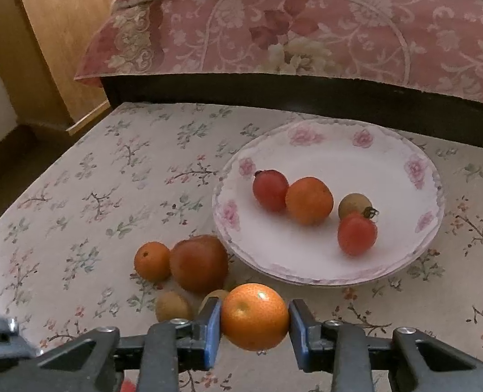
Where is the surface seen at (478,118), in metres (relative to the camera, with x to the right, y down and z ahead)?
(0.236, -0.085, 0.270)

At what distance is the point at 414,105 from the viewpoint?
30.5cm

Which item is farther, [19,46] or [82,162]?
[19,46]

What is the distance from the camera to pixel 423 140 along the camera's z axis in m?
0.312

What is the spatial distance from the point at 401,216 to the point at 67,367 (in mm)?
244

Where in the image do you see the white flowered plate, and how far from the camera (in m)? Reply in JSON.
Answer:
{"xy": [340, 141], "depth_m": 0.312}

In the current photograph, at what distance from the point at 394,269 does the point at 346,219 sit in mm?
52

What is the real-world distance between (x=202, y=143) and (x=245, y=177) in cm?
11.1

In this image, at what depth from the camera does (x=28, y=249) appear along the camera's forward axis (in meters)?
0.317

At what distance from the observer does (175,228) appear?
30.0 centimetres

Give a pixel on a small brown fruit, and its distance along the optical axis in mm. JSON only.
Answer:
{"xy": [354, 205], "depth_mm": 240}

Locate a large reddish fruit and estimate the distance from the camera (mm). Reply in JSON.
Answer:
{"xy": [198, 262], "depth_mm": 224}

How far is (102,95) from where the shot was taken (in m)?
0.902

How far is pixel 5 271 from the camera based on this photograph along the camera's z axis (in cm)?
29.8

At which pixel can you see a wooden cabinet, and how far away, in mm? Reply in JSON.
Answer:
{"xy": [62, 29], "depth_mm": 715}

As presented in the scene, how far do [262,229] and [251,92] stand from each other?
209mm

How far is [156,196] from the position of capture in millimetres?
337

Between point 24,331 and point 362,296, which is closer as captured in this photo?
point 362,296

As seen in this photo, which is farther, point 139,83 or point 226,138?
point 139,83

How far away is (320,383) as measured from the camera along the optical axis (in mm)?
177

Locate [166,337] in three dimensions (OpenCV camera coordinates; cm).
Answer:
(-2.1, 3.9, 8.6)

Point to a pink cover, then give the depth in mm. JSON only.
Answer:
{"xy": [340, 29], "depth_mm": 307}
